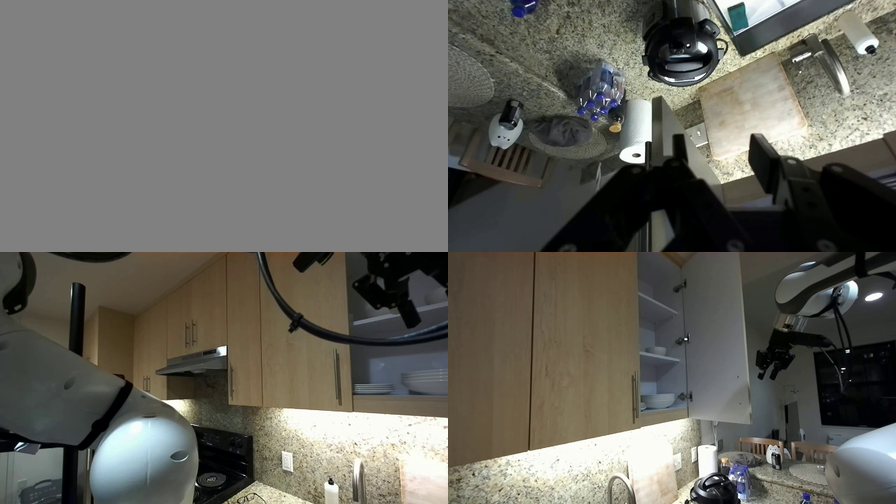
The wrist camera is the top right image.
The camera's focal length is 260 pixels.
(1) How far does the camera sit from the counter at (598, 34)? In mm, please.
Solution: 963 mm
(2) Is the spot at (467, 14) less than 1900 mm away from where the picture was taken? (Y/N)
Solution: Y
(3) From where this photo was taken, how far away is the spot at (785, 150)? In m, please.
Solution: 0.941 m
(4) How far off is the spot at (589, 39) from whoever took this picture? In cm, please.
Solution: 97.7 cm
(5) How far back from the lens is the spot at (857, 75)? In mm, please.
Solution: 926 mm
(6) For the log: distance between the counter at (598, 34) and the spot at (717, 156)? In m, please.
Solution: 0.662 m
